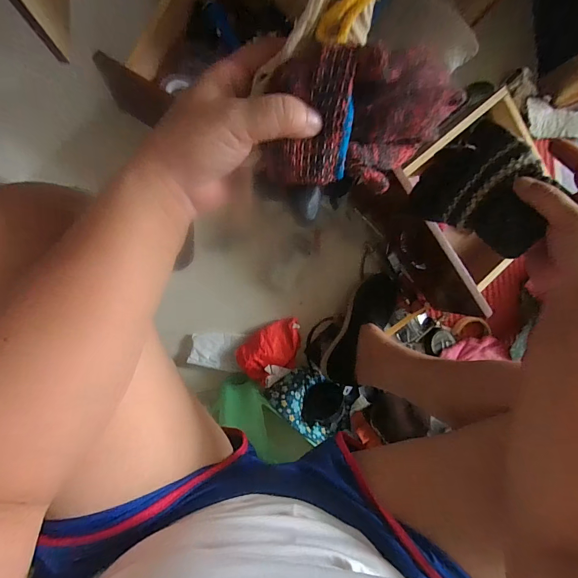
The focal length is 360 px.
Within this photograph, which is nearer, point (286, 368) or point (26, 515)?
point (26, 515)

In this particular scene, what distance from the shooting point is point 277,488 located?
1.164 feet

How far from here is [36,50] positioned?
0.628 m

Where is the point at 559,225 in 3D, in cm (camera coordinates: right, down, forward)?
(21.7, -5.1, 28.7)

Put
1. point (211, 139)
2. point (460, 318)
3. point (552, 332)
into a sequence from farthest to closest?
point (460, 318)
point (552, 332)
point (211, 139)

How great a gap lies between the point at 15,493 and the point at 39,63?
74.1cm

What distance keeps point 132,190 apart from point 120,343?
0.092 m

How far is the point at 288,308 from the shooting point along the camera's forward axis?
29.02 inches

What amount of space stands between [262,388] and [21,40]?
75.0cm

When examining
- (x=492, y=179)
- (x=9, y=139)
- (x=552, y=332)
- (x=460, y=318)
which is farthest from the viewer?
(x=460, y=318)

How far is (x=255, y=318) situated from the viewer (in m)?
0.751

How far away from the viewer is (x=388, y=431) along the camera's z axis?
2.229 feet

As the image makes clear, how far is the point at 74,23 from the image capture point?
627 mm

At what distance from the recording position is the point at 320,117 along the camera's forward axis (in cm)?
20.9

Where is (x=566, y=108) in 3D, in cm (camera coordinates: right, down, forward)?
(61.5, -40.1, 79.1)

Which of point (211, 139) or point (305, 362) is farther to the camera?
point (305, 362)

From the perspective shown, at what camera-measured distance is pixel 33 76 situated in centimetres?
63.5

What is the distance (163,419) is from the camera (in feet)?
1.027

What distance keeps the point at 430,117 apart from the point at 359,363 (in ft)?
1.527

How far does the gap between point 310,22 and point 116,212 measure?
153 mm

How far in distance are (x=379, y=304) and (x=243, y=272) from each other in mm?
284

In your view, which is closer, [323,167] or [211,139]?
[211,139]

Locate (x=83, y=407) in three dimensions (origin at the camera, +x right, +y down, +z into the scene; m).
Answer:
(-0.122, 0.070, 0.212)
